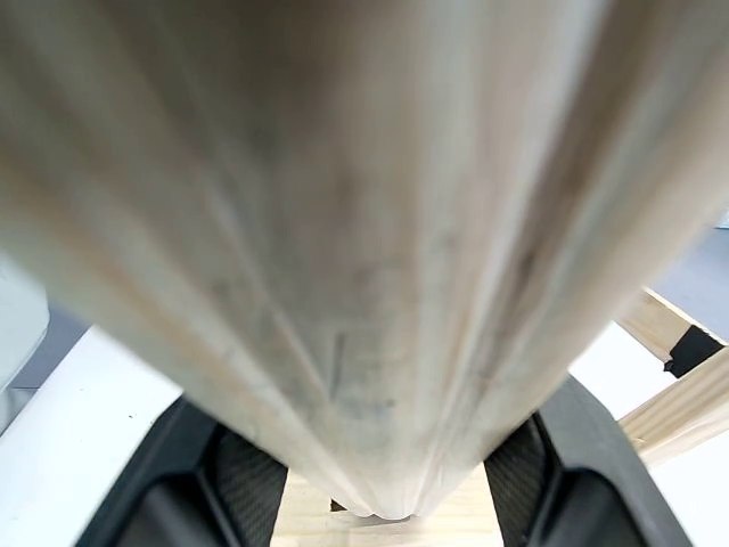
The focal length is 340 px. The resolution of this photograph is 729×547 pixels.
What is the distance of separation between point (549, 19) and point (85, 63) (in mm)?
82

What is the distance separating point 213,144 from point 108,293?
32 millimetres

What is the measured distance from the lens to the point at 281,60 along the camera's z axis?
0.184 feet

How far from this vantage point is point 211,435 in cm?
6.5

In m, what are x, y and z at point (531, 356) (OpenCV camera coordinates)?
(0.027, 0.012, 0.062)

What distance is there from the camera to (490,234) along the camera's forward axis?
5.6cm

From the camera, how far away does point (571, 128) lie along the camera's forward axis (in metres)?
0.053

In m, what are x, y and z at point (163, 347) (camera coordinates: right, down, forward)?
(-0.039, 0.010, 0.063)

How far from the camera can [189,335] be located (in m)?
0.062

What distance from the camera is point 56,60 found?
2.21 inches

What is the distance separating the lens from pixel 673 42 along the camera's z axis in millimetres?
59

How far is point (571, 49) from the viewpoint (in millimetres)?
65

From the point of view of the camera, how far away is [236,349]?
63 millimetres

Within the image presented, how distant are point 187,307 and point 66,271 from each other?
0.022 m

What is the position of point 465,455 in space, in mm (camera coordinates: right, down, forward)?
(19, 37, 77)
